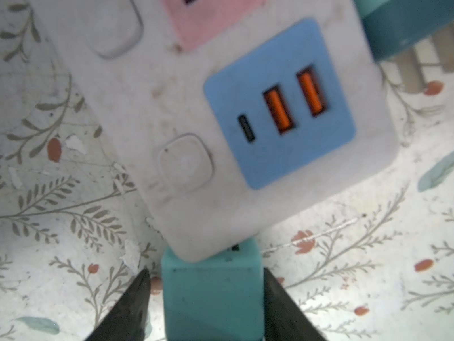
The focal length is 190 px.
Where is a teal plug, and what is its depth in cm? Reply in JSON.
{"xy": [213, 290], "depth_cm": 7.0}
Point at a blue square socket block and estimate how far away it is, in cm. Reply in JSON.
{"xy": [270, 157], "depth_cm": 5.8}
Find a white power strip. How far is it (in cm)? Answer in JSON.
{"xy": [144, 89], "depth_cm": 5.5}
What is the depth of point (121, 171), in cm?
9.2
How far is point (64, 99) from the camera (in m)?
0.09
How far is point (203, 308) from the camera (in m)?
0.07
